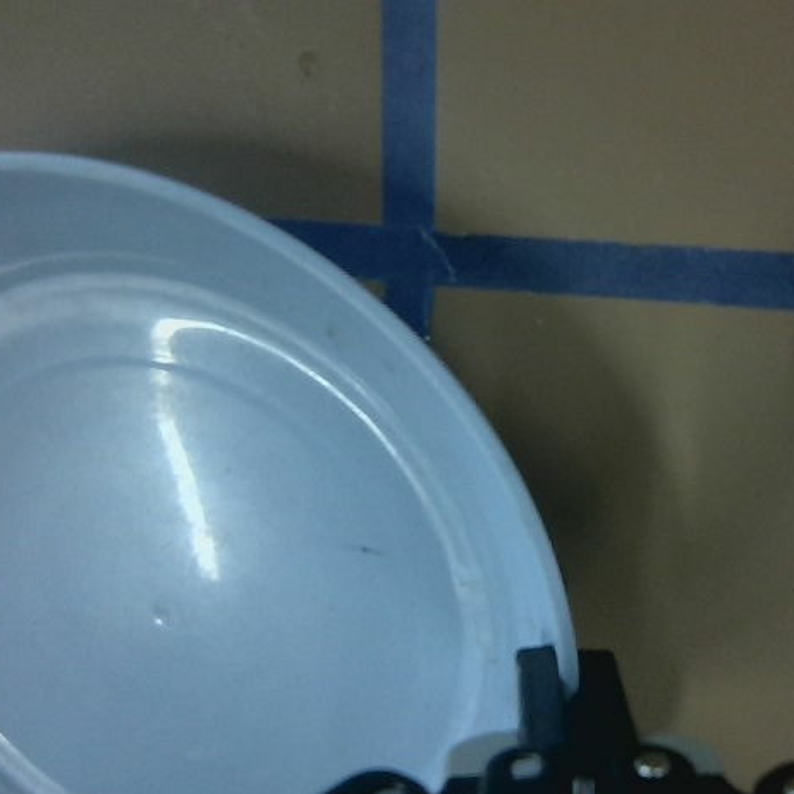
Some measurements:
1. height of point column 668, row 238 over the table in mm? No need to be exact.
Around 0 mm
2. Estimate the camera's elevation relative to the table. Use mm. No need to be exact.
Around 144 mm
